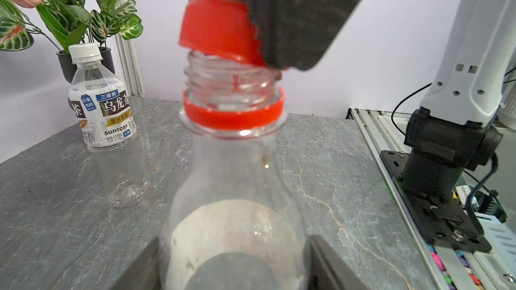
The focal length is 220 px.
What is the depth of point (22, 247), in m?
0.270
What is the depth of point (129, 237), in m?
0.281
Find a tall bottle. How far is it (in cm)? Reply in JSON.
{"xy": [98, 92], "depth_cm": 25.1}
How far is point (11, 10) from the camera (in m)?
0.361
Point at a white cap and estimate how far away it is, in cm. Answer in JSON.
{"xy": [85, 53], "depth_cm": 24.1}
